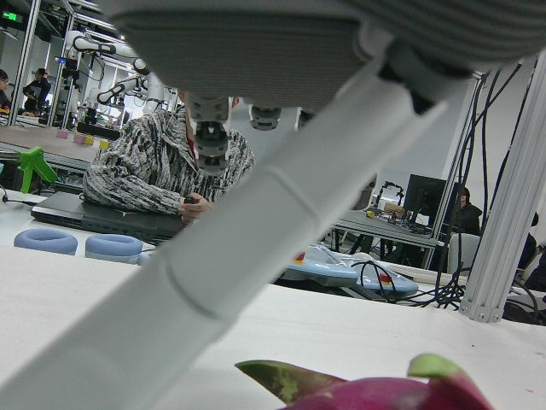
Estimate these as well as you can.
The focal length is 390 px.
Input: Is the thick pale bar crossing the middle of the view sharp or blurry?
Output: It looks blurry, with soft edges.
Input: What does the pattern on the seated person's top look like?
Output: Mottled black, grey and white streaks
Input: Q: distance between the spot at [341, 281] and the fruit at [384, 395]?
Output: 52.7cm.
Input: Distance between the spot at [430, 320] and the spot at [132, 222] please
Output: 67.5cm.
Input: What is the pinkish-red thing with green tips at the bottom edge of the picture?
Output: It's a dragon fruit, only partly in view.
